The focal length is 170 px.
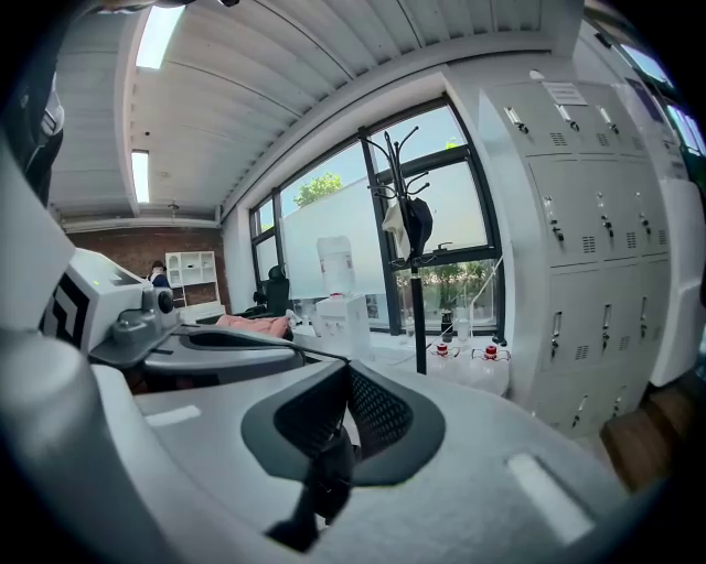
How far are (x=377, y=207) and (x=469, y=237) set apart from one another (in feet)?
2.68

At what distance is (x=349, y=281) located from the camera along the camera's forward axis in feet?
3.95

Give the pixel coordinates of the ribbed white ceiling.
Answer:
(287,77)

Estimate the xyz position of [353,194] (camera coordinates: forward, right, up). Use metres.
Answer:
(1.629, 0.024, 0.882)

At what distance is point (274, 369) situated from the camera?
0.307 ft

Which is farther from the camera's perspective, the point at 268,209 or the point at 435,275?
the point at 268,209

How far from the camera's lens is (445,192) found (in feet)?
3.82

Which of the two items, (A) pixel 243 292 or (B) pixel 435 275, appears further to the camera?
(A) pixel 243 292

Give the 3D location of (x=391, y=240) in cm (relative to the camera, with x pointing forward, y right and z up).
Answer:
(145.1, 35.7, 34.2)

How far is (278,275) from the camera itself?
1.65 meters

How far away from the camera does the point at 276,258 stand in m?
2.46

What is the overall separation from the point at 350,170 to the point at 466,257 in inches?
57.61

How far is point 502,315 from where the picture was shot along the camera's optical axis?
981 millimetres

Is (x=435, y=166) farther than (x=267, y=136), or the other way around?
(x=267, y=136)

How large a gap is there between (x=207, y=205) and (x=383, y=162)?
11.247ft

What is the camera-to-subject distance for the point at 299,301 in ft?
7.54

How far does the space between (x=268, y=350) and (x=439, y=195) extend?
5.023 ft

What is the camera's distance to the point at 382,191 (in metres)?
1.43
